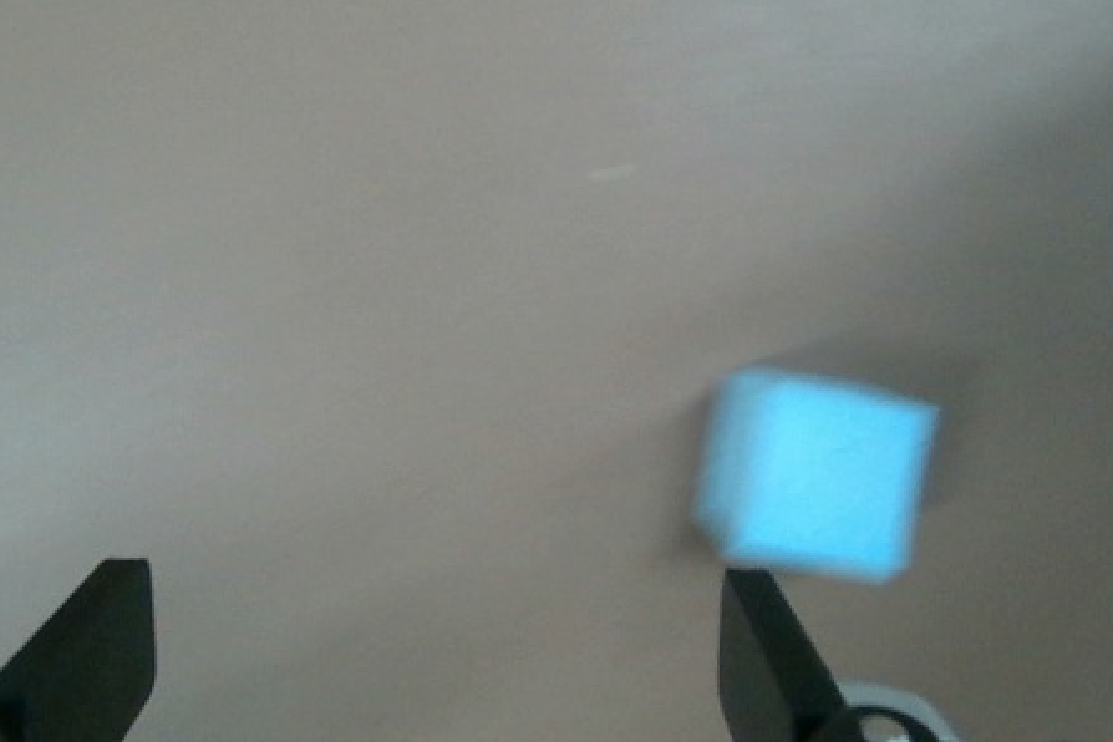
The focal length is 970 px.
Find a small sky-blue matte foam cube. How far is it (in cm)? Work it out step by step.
Location: (815, 469)
Opposite edges: (706, 459), (919, 495)
Size in pixels = sqrt((919 - 706)^2 + (495 - 459)^2) = 216 px
Real size: about 8.2 cm
Distance = focal length * real size / size in pixels = 970 * 8.2 / 216 = 36.8 cm
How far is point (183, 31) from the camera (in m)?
0.41
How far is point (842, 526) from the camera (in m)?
0.35
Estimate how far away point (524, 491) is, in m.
0.40
